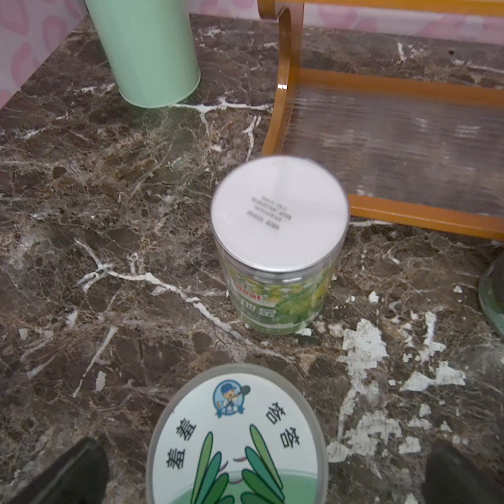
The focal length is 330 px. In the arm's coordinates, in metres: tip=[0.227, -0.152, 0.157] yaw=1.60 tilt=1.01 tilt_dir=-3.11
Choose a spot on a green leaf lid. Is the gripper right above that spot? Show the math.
Green leaf lid: pixel (237, 463)
Spot straight below the gripper: (262, 463)
Error right in the picture ≈ -0.011 m
Error up in the picture ≈ 0.000 m
Picture right, in the arm's axes = (cos(yaw), sin(yaw)) = (cos(1.60), sin(1.60)) = (-0.029, 1.000)
Picture up, in the arm's axes = (-sin(yaw), cos(yaw)) = (-1.000, -0.029)
Move = error right × picture right + error up × picture up = -0.011 × (-0.029, 1.000) + 0.000 × (-1.000, -0.029) = (0.000, -0.011) m
Target = tip + move = (0.227, -0.152) + (0.000, -0.011) = (0.227, -0.163) m
Length of the move = √(0.000² + (-0.011)²) = 0.011 m
Lined up (within 0.02 m)? 0.011 < 0.02, so yes
